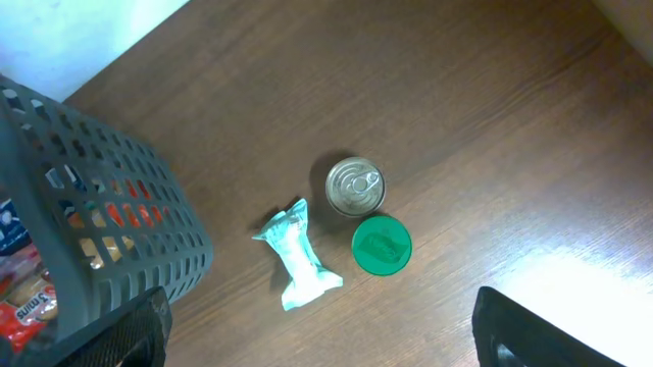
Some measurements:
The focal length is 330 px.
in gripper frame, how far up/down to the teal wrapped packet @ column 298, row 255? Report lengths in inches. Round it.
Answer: down by 7
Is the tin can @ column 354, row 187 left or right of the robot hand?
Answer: right
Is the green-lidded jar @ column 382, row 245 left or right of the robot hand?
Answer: right
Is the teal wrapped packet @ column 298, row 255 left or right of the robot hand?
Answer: left
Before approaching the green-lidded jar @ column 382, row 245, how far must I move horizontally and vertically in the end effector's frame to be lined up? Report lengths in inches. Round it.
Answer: right by 2, then down by 6
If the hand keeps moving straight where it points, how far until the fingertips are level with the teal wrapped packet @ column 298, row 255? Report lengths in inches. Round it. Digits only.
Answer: 11
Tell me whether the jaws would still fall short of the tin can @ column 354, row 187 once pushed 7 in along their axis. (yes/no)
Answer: Yes
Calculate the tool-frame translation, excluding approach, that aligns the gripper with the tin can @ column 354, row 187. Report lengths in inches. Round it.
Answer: right by 1, then down by 4
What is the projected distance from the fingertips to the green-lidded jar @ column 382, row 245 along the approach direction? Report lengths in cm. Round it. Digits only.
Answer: 23
